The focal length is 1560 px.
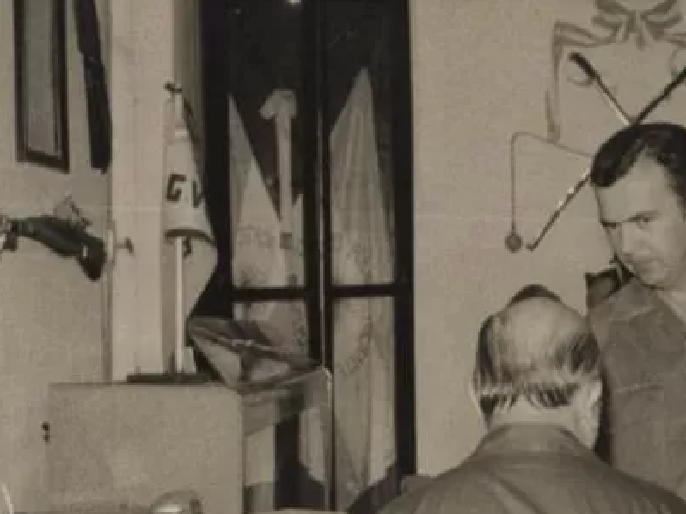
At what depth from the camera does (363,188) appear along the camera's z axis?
4687mm

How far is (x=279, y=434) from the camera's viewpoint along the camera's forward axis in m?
4.04

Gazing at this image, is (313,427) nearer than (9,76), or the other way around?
(9,76)

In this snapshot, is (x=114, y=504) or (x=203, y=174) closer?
(x=114, y=504)

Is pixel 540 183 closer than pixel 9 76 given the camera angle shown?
No

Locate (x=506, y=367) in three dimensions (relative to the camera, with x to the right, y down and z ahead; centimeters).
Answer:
(21, 14, 199)

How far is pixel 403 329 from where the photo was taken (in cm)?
477

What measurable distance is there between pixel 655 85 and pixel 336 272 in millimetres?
1295

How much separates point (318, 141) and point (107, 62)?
2.37ft

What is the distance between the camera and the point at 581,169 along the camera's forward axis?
5.04 metres

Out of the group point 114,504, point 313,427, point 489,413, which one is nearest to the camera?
point 489,413

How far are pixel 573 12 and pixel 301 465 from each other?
180 centimetres

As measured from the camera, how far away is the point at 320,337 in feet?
14.6

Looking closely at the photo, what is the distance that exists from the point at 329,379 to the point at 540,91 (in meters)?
1.30

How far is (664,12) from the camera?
16.7 feet

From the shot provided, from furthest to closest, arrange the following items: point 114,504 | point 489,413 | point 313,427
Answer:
point 313,427 → point 114,504 → point 489,413

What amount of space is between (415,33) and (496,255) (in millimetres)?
750

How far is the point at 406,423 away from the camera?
4745mm

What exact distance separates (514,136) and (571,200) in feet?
0.89

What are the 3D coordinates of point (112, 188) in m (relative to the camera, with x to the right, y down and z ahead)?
(-0.60, -0.18, 4.10)

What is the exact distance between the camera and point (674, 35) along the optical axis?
5081 mm

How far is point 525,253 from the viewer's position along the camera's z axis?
16.3 ft

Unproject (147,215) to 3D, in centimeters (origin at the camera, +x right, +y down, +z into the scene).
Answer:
(-53, -11, 425)
